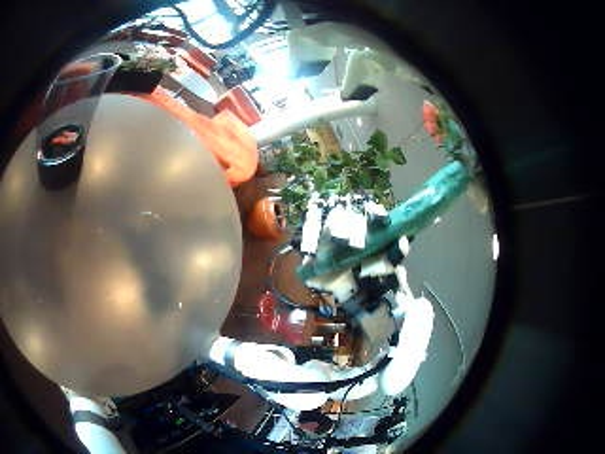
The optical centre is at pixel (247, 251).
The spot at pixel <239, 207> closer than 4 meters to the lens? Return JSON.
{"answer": true}
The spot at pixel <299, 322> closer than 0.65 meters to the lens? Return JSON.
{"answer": false}
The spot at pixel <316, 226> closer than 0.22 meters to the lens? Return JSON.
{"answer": true}
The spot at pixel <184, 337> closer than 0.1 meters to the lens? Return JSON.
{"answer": false}
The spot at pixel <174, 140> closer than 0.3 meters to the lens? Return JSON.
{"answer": false}
